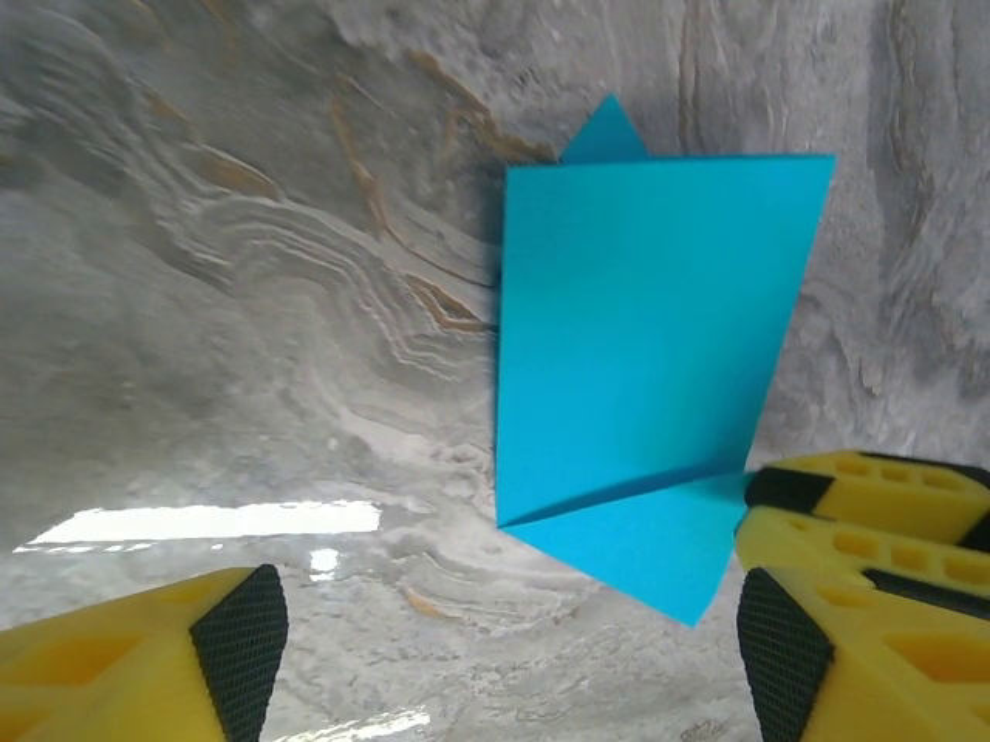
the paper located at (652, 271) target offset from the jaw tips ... 3.6 cm right, 2.8 cm up, 8.2 cm forward
